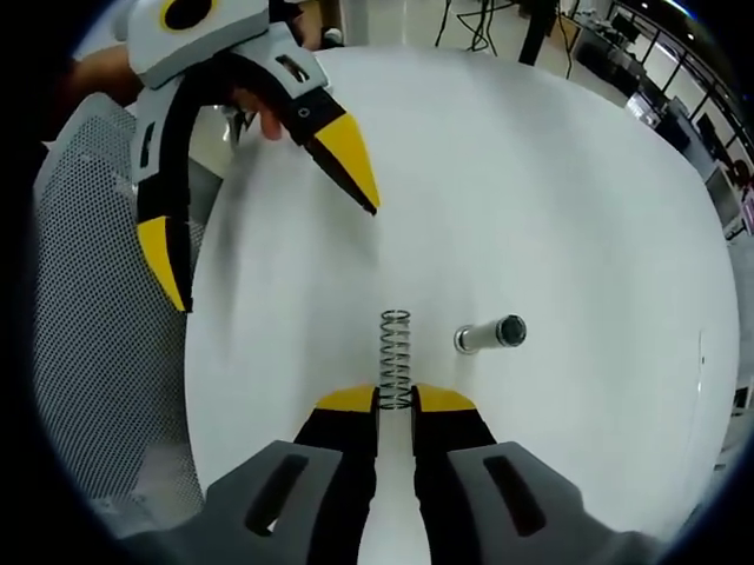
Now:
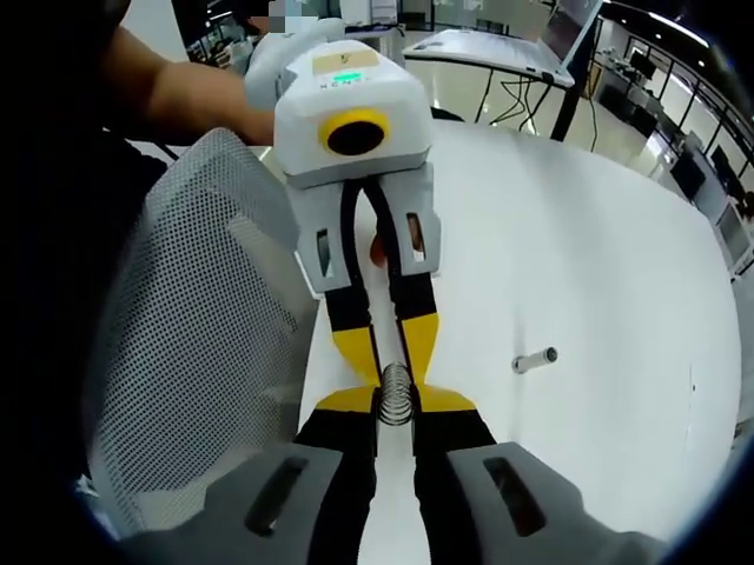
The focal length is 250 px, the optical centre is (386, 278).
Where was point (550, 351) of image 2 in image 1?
[510, 323]
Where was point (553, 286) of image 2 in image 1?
[521, 217]
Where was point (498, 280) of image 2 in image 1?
[433, 208]
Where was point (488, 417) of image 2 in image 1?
hidden
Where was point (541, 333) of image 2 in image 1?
[505, 286]
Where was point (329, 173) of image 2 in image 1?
moved
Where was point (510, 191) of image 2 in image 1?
[456, 103]
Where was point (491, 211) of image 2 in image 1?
[427, 124]
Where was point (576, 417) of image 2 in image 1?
[564, 413]
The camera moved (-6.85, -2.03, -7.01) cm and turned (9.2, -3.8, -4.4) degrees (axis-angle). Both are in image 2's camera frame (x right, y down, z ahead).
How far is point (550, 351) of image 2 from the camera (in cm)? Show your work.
Match in image 1: (510, 323)
Lens distortion: too large to triangulate
Depth ≈ 14.6 cm
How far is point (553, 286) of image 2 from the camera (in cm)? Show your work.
Match in image 1: (521, 217)
Lens distortion: too large to triangulate
Depth ≈ 22.8 cm
